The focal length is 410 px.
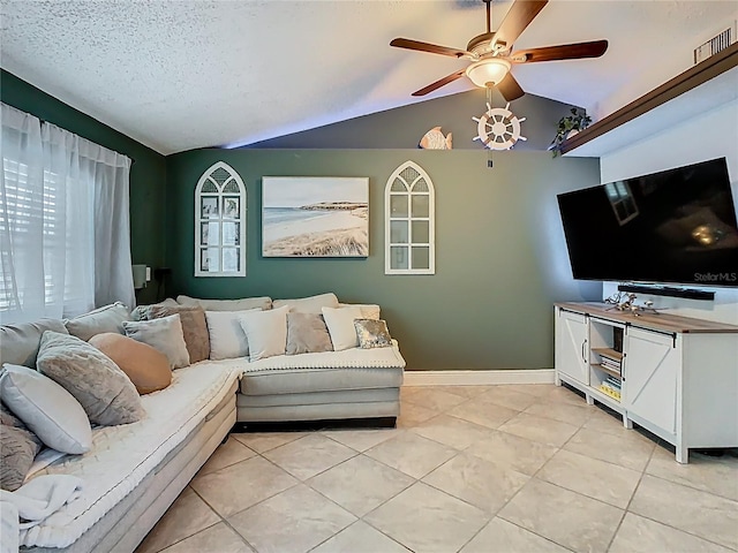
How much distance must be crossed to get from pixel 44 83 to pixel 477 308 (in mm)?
3849

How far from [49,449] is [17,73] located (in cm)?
209

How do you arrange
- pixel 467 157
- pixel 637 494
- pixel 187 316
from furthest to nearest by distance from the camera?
1. pixel 467 157
2. pixel 187 316
3. pixel 637 494

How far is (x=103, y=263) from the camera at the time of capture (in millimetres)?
3137

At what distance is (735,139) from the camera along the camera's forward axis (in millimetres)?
2766

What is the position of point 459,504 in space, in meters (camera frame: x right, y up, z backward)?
(0.46, -1.16, -2.08)

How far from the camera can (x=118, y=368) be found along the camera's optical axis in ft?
6.82

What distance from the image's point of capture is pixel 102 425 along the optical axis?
188 centimetres

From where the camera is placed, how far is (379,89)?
147 inches

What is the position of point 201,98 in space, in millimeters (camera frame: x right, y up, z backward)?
(-1233, 1309, -2998)

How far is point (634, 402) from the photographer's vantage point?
9.77 feet

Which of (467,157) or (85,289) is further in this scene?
(467,157)

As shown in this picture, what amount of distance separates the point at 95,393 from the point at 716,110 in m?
4.16

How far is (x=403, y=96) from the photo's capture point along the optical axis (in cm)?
405

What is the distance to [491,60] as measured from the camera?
2.31m

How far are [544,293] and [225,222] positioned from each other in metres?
3.36

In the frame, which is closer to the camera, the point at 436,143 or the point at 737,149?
the point at 737,149

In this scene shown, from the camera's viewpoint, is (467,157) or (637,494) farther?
(467,157)

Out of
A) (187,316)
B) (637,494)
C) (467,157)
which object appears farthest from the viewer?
(467,157)

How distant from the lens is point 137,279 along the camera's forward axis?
3533mm

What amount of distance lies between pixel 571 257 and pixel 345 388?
2.56 meters

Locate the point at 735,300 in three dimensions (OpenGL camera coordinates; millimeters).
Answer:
(2474, -160, -2758)

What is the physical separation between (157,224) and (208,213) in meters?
0.48
